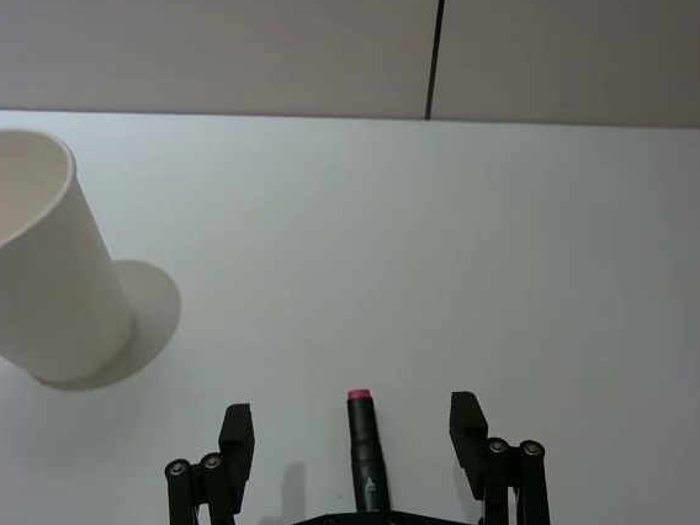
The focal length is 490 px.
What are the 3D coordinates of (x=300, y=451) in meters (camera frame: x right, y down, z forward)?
(-0.026, 0.100, 0.254)

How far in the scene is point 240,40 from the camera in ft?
1.266

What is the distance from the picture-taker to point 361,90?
411 mm

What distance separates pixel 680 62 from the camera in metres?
0.371

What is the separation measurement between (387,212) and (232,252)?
117 mm

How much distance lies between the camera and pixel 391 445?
25.7 centimetres

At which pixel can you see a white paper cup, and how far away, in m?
(22, 264), 0.197 m

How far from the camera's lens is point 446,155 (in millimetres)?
405

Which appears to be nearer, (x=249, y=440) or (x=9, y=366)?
(x=249, y=440)

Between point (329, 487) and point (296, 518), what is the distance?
0.022 meters

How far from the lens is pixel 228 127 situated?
0.434 metres

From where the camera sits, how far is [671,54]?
0.368 meters

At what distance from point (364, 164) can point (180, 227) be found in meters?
0.153

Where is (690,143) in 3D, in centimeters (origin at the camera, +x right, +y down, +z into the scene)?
(28.2, -9.8, 40.5)

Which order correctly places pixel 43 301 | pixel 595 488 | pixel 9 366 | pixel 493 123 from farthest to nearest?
pixel 493 123 > pixel 9 366 > pixel 595 488 > pixel 43 301

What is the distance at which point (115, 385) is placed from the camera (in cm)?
27.5

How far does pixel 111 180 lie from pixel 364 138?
0.702 ft

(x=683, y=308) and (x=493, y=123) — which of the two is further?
(x=493, y=123)
